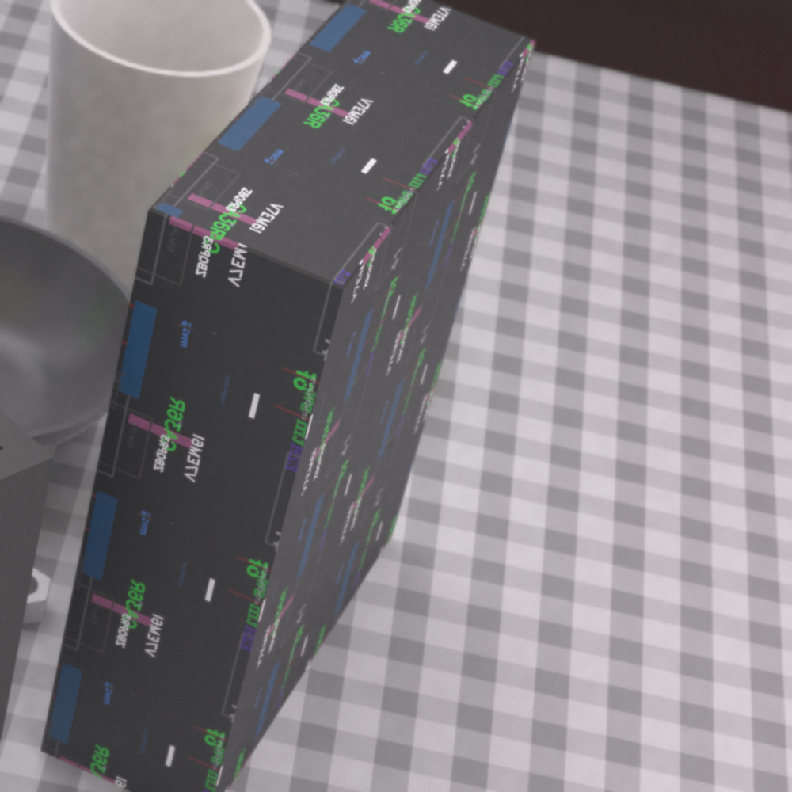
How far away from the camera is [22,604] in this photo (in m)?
0.77

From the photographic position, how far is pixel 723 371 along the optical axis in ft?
3.77

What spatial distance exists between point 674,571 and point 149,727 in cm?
25.5

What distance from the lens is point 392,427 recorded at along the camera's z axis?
0.92 metres

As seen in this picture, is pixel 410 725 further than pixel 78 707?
Yes

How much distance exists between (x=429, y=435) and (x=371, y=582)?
0.10 m

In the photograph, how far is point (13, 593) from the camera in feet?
2.51

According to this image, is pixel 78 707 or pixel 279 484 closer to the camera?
pixel 279 484

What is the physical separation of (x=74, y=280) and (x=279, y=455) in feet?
0.93

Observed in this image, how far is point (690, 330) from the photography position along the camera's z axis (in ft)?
3.83

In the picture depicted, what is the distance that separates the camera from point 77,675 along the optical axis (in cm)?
86.4

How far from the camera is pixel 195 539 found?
2.681 feet

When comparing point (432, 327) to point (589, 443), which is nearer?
point (432, 327)

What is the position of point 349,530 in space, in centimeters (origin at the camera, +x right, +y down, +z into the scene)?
(-1.6, 4.5, 91.8)

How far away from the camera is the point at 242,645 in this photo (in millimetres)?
832

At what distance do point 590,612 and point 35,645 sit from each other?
21.0 centimetres

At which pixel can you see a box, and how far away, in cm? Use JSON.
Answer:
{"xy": [276, 387], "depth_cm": 77.7}

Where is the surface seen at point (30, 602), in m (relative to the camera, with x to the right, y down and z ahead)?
(-0.125, 0.071, 0.929)
